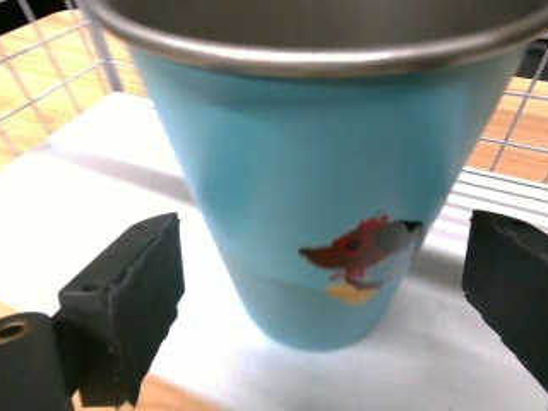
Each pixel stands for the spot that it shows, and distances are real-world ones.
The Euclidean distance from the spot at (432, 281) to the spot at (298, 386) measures 7.2 cm.
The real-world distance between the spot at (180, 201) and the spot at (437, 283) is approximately 13.3 cm.
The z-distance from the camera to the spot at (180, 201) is 20.1 cm.
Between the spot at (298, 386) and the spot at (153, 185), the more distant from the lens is the spot at (153, 185).
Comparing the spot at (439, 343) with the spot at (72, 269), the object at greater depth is the spot at (72, 269).
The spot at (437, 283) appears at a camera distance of 15.7 cm.
